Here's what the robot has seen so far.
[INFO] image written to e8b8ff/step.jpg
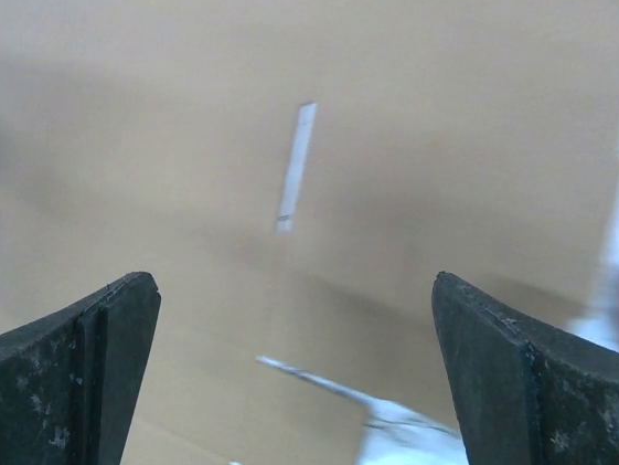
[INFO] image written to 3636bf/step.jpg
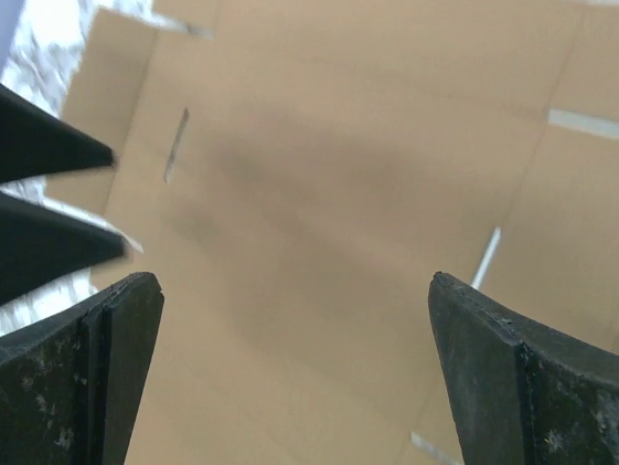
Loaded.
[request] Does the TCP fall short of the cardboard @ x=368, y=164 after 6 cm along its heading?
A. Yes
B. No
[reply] A.
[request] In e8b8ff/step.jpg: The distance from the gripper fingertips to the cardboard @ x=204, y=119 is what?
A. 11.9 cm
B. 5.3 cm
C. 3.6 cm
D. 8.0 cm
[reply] A.
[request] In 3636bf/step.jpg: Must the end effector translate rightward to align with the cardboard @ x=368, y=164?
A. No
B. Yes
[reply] B.
